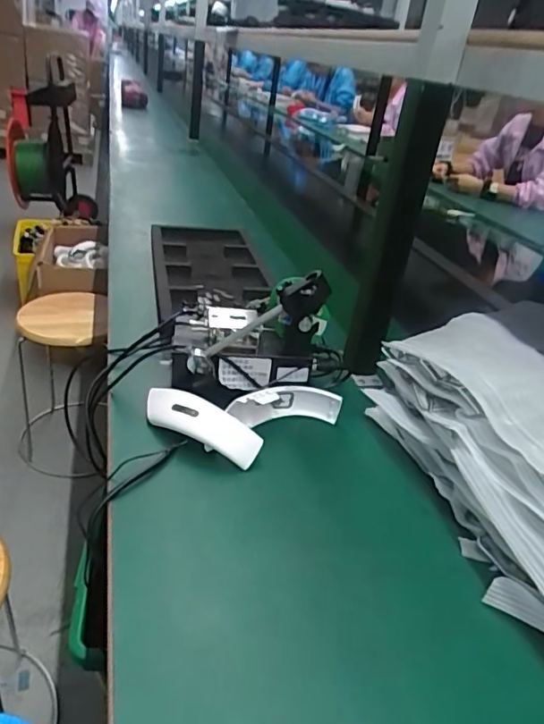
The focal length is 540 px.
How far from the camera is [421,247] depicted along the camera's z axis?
1.682 meters

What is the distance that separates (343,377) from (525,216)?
4.815 ft

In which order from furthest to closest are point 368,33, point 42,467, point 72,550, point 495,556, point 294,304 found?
point 42,467, point 72,550, point 368,33, point 294,304, point 495,556

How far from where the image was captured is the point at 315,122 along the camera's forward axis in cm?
268.0

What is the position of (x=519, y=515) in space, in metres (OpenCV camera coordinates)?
(0.228, 0.142, 0.497)

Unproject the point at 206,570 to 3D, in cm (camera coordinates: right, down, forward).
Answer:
(-6.2, 19.6, 50.6)

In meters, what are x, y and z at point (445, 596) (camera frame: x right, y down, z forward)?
(0.166, 0.225, 0.517)

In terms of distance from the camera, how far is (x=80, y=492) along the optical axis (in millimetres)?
1579

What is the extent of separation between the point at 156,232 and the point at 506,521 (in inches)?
35.43

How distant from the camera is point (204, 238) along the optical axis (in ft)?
3.951

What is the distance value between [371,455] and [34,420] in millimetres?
1383

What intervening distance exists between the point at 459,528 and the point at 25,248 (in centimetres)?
198.0

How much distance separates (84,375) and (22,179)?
1.151 m

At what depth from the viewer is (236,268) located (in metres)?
1.094

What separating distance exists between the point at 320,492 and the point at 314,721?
237 mm

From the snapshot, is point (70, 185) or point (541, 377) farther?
point (70, 185)

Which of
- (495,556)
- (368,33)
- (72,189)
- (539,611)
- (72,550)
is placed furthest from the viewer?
(72,189)

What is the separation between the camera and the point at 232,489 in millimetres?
600

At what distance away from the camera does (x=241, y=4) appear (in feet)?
6.591

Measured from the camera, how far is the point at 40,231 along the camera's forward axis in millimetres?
2102

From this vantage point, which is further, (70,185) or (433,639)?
(70,185)

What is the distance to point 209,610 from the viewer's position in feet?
1.540

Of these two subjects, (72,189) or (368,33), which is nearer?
(368,33)
